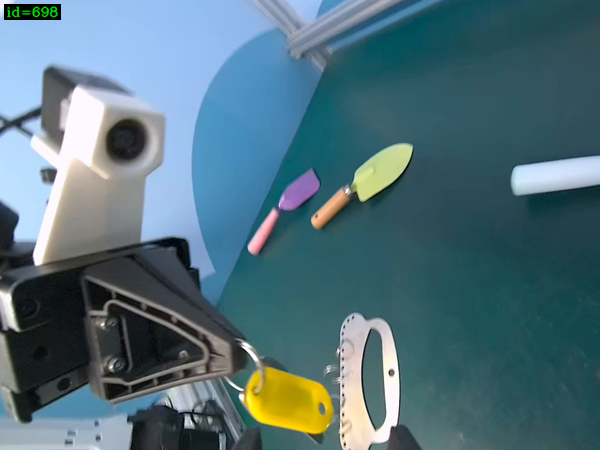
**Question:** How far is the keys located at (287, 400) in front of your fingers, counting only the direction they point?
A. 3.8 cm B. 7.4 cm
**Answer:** A

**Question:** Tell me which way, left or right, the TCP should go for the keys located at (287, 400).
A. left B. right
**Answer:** A

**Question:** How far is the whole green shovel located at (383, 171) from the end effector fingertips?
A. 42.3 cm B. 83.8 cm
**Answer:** A

